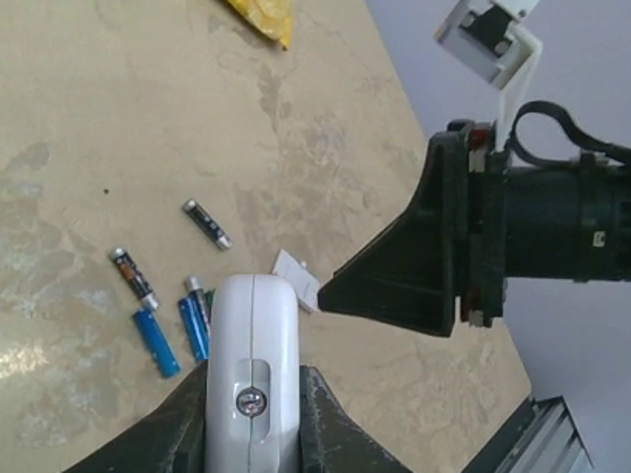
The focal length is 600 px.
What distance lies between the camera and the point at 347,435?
0.319 ft

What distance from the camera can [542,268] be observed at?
0.29m

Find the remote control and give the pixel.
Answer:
(250, 350)

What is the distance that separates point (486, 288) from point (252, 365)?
208mm

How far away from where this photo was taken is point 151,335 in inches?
13.50

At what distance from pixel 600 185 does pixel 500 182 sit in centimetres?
4.6

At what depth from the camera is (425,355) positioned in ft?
1.90

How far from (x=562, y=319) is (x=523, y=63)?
21.72 inches

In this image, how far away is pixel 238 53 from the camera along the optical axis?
0.54m

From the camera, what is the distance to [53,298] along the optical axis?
1.030 ft

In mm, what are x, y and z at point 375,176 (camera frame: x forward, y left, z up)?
(638, -62, 62)

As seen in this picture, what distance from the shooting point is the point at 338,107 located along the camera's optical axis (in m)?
0.64

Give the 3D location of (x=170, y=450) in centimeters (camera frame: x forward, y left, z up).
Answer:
(8.8, 2.2, -3.3)

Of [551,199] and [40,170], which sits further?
[40,170]

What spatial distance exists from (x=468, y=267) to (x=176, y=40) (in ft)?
1.01

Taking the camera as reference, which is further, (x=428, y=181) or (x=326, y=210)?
(x=326, y=210)

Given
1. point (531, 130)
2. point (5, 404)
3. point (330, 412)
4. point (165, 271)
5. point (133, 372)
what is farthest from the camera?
point (531, 130)

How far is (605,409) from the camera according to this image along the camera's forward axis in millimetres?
740
